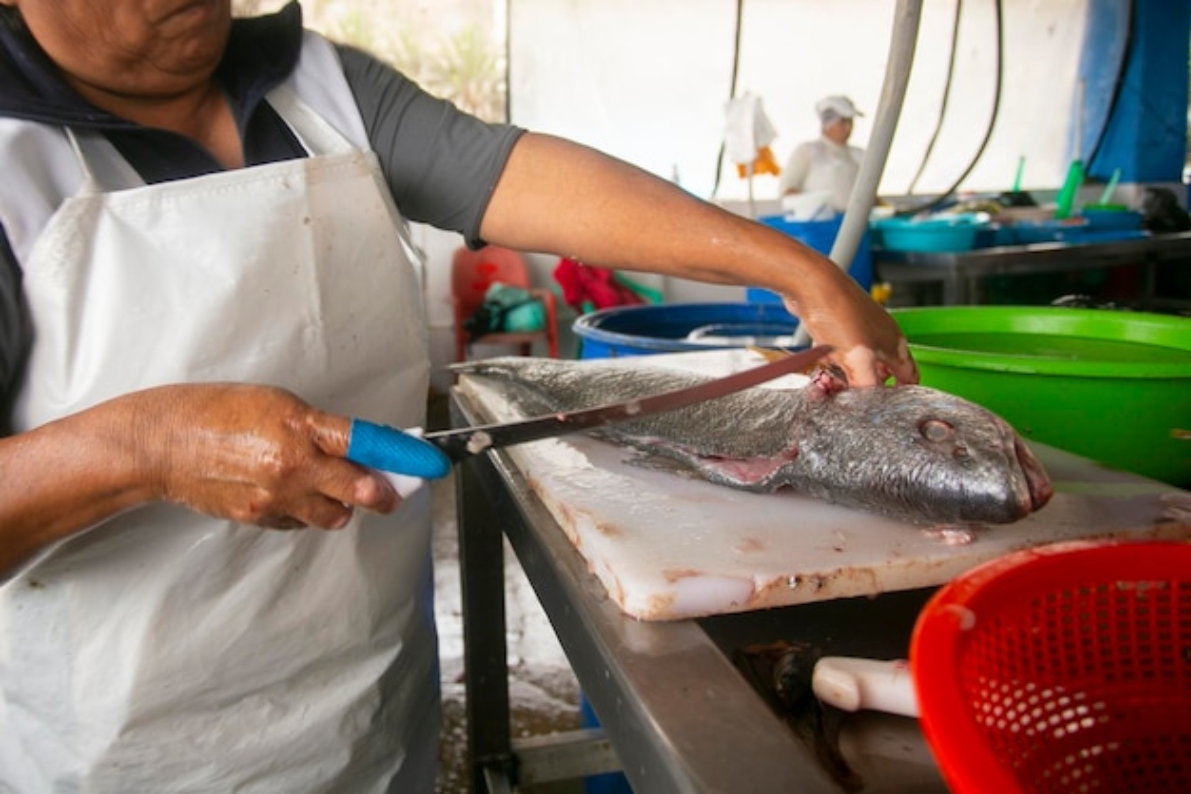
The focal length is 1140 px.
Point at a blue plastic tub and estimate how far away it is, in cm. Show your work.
Position in the image: (682, 328)
Opposite edges: (575, 334), (796, 322)
Apparent size = √((796 − 575)² + (334 − 322)²) = 221 px
Physical size ≈ 39.9 cm
Distance from the camera = focal length × physical size / apparent size = 1140 × 39.9 / 221 = 205.8 cm
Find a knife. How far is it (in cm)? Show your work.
Position in the image: (491, 436)
Opposite edges: (351, 459), (830, 349)
Apparent size = √((830 − 351)² + (459 − 349)²) = 491 px
Physical size ≈ 37.1 cm
Distance from the camera = focal length × physical size / apparent size = 1140 × 37.1 / 491 = 86.1 cm
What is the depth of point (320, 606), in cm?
109.6
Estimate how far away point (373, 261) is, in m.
1.075
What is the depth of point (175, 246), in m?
0.971
